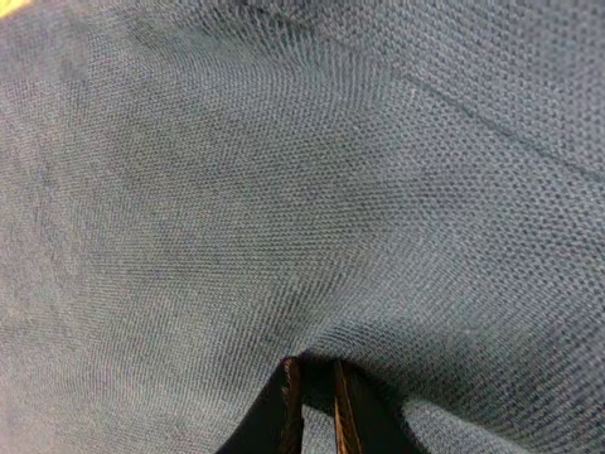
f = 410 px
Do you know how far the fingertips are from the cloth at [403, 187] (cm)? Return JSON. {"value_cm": 4.7}
